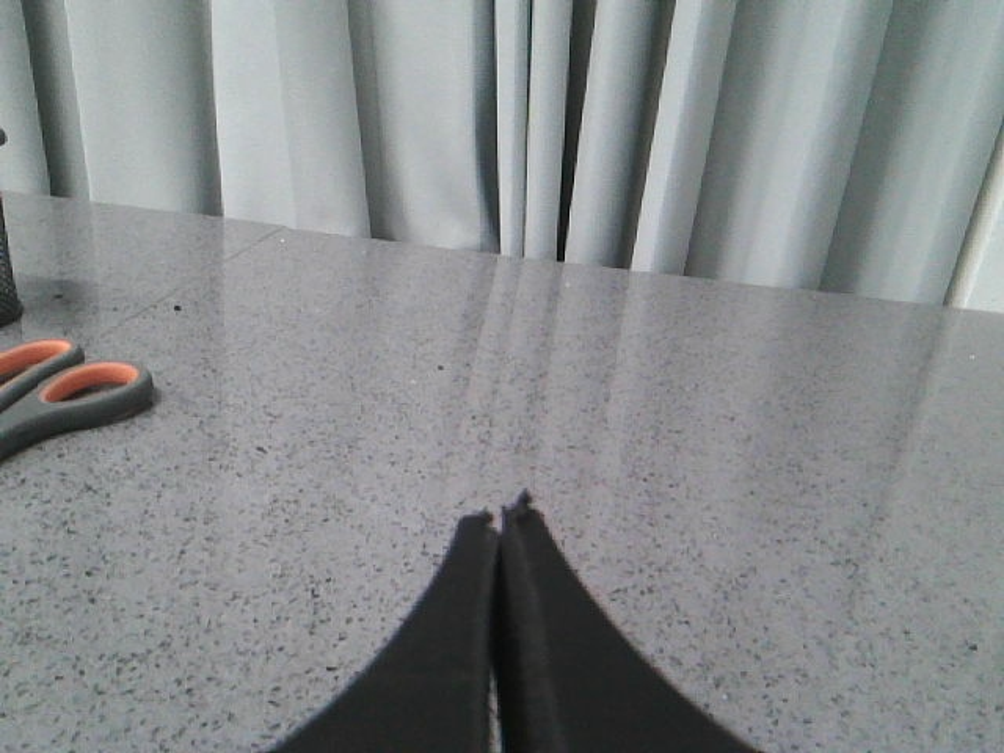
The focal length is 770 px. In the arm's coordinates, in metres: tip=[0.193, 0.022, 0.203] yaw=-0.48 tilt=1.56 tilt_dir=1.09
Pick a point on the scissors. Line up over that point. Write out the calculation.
Scissors: at (54, 392)
Going straight down, the gripper lands: below the picture
Error right in the picture ≈ -0.194 m
Error up in the picture ≈ 0.212 m
Picture right, in the arm's axes = (cos(yaw), sin(yaw)) = (cos(-0.48), sin(-0.48)) = (0.887, -0.462)
Picture up, in the arm's axes = (-sin(yaw), cos(yaw)) = (0.462, 0.887)
Move = error right × picture right + error up × picture up = -0.194 × (0.887, -0.462) + 0.212 × (0.462, 0.887) = (-0.074, 0.278) m
Goal = tip + move = (0.193, 0.022) + (-0.074, 0.278) = (0.119, 0.300) m
Length of the move = √((-0.074)² + 0.278²) = 0.288 m
Lined up to begin with (within 0.02 m)? 0.288 ≥ 0.02, so no
